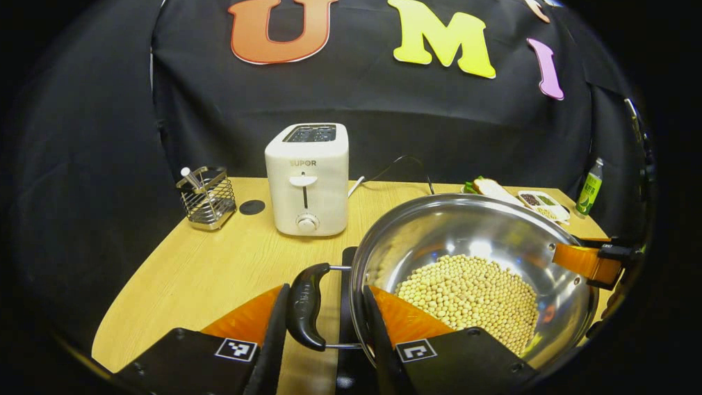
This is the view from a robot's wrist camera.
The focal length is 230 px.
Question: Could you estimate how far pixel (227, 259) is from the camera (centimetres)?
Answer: 26.7 cm

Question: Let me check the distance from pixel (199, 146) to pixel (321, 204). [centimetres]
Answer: 48.0 cm

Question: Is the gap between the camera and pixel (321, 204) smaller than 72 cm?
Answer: yes

